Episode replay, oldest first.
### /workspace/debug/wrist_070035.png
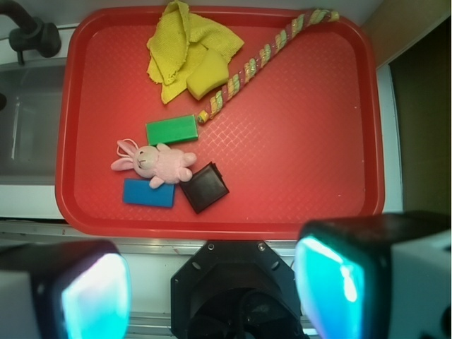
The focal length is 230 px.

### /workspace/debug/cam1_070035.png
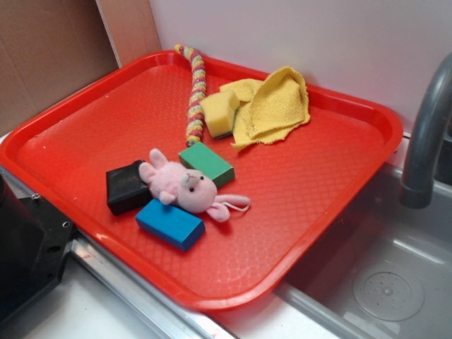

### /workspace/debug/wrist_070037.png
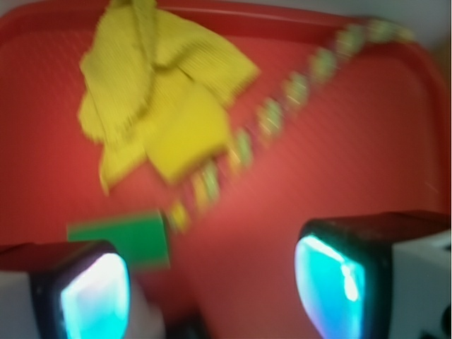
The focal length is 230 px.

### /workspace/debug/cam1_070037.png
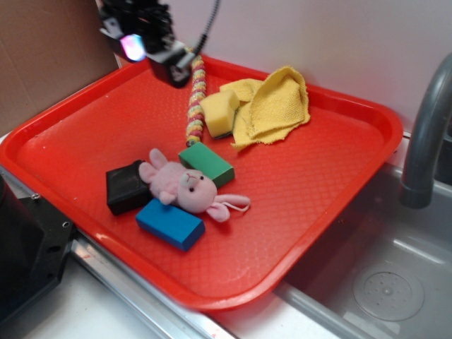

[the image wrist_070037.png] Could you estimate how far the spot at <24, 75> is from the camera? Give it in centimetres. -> 17.2
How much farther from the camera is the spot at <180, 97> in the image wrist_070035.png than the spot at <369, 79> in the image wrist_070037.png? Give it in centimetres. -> 11.4
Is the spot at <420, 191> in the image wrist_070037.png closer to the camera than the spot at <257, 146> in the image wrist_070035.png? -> yes
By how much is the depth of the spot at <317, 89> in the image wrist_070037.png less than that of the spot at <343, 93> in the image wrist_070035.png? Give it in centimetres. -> 11.9
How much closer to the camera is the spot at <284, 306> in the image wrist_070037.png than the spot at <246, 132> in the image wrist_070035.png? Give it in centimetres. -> 13.2
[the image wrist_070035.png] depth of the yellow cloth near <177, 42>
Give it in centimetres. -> 28.9
